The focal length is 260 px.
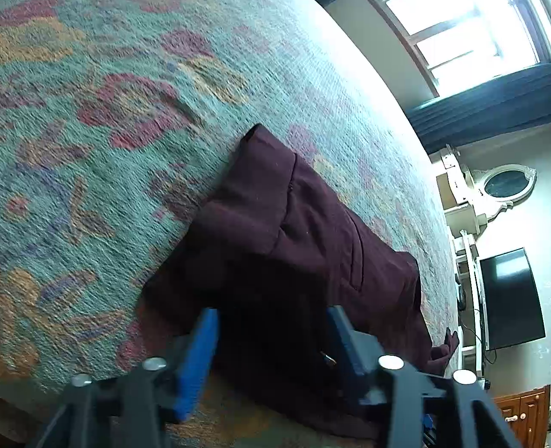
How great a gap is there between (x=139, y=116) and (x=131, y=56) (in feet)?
0.23

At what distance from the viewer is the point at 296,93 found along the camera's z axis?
33.7 cm

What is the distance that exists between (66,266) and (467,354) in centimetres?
236.0

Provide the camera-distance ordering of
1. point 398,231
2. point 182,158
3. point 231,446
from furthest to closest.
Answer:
1. point 398,231
2. point 182,158
3. point 231,446

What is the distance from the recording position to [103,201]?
11.8 centimetres

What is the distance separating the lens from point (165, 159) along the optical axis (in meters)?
0.16

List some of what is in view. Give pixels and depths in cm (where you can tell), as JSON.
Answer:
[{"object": "patterned bedspread", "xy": [55, 139]}, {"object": "wall-mounted television", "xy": [512, 299]}, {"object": "bed", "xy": [76, 151], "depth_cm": 11.2}, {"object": "window", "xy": [461, 32]}, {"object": "maroon pants", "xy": [290, 233]}]

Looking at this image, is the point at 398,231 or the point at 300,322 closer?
the point at 300,322

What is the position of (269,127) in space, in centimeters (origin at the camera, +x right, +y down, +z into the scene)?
(-0.6, -9.9, 25.4)

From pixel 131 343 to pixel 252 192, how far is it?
0.368 ft

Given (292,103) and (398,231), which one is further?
(398,231)

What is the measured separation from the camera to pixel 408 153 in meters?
0.87

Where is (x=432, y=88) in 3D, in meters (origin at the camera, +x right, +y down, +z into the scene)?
(2.010, -1.799, 2.577)

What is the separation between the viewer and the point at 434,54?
2347mm

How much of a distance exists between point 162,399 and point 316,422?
0.521 feet

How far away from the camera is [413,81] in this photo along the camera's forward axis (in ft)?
8.54

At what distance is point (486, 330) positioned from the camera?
1.45 m

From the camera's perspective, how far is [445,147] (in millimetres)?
2916
